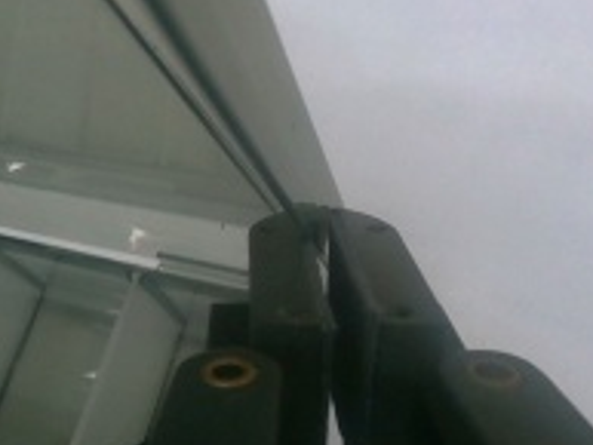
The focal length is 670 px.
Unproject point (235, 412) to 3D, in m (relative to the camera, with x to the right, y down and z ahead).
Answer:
(-0.006, 0.019, 0.064)

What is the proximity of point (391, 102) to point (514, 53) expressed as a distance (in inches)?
1.72

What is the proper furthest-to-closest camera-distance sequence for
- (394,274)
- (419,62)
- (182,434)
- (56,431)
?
(419,62) > (56,431) > (394,274) > (182,434)

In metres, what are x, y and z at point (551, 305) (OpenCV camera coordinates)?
(0.070, 0.023, 0.188)

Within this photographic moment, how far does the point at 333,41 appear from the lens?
238 millimetres

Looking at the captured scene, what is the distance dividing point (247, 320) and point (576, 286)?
5.31 inches

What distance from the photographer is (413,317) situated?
0.078m

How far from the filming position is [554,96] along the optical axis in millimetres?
217

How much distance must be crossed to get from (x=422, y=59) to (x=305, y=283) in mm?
160

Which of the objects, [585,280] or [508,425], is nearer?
[508,425]

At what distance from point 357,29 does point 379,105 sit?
0.034m

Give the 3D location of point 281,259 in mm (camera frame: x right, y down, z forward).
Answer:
(-2, 5, 96)

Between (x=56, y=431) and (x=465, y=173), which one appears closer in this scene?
(x=56, y=431)

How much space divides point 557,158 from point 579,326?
0.053 metres

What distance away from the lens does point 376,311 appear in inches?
3.09

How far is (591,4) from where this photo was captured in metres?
0.230

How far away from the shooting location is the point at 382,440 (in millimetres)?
77

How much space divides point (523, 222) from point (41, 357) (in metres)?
0.147

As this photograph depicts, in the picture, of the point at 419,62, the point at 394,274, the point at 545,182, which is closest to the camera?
the point at 394,274

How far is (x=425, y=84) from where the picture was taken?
0.740 ft

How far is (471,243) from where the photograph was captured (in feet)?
0.652

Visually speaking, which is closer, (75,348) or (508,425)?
(508,425)

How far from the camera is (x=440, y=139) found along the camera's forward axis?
215 mm
